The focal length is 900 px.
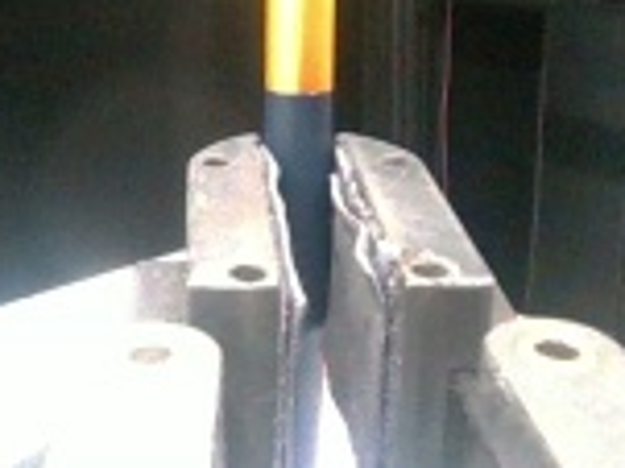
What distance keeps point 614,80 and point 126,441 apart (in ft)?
5.02

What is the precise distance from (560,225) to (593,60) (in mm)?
295

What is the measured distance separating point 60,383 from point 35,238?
0.84 metres

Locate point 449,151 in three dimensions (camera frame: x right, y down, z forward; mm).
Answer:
(220, -139, 1507)

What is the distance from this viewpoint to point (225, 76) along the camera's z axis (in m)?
1.33

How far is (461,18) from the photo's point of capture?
56.30 inches

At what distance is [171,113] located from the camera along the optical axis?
129.0 centimetres

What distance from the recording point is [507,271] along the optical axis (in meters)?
1.62

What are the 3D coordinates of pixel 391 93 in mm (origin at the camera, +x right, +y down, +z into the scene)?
(119, -222, 1413)

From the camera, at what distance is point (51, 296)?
508mm

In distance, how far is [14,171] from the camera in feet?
3.83

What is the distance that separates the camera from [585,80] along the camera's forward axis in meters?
1.51

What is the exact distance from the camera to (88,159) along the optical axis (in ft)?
4.04

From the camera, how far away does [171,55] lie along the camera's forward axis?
1.26m

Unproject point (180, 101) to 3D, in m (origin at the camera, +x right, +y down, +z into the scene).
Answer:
(-0.195, -0.194, 1.294)
